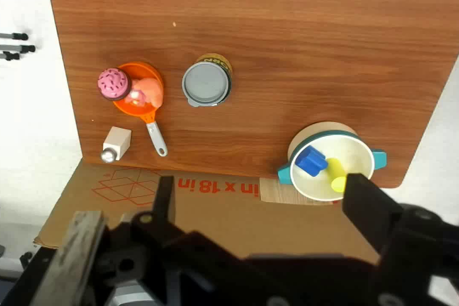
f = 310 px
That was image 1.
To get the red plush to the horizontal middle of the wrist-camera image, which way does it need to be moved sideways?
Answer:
right
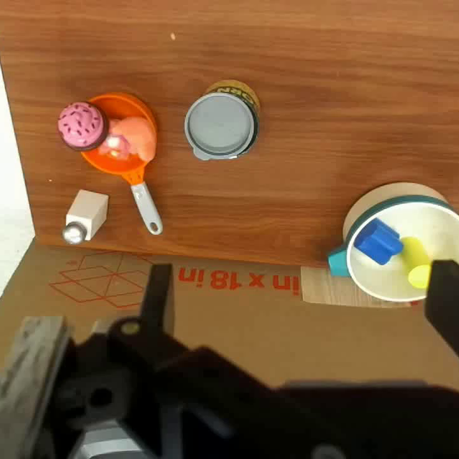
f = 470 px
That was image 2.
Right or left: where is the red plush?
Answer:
left
